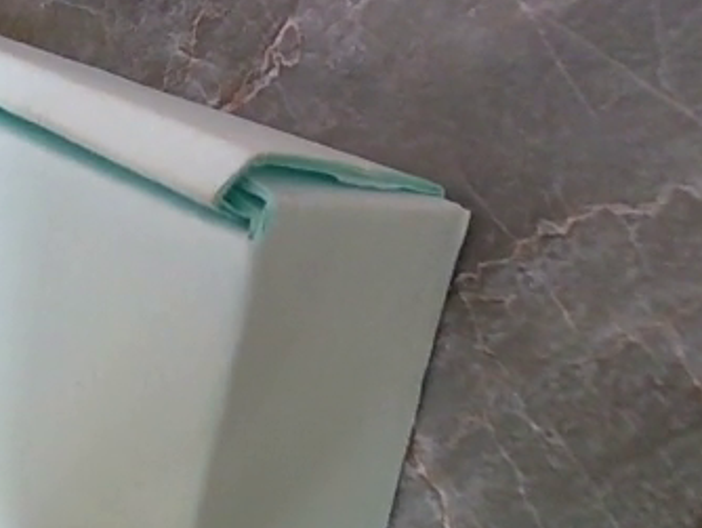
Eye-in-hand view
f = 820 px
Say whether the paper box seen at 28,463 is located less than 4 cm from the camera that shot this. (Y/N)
N

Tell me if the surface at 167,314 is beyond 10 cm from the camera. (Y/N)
N

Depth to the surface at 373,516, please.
about 11.4 cm

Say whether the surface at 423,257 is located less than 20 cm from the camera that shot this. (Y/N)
Y

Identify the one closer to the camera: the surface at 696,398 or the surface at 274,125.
the surface at 696,398

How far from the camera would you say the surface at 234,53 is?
about 13.0 cm

